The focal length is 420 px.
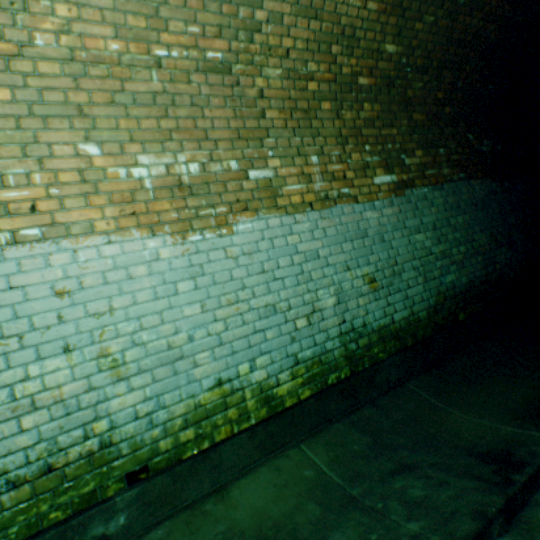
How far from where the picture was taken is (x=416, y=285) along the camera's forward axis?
4.57m

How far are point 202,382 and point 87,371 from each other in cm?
79

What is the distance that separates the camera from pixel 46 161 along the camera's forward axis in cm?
289

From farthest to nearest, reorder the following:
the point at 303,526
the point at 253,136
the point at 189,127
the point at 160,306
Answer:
the point at 253,136 > the point at 189,127 > the point at 160,306 > the point at 303,526

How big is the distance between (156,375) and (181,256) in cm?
88

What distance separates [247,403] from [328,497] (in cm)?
88

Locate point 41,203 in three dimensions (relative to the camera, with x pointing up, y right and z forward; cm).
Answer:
(45, -150, 285)

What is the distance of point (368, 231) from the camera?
4.35 m

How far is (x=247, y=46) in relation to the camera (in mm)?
3587

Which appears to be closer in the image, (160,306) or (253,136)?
(160,306)

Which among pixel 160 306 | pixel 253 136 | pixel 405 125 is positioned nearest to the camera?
pixel 160 306

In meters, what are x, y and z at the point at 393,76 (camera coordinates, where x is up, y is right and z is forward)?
(2.29, 1.47, 4.68)

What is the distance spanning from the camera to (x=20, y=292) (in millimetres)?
2732

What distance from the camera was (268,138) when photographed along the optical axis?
384 centimetres

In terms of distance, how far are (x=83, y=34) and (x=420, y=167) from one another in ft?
12.5

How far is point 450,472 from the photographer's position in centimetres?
283

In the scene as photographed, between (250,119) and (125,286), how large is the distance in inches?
72.3

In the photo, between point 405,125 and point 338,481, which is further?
point 405,125

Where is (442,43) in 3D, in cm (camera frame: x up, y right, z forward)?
(286, 219, 495)

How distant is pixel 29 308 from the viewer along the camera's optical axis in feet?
9.00

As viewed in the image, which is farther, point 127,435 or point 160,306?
point 160,306

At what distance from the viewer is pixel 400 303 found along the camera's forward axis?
4391 millimetres

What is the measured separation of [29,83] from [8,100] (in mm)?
176
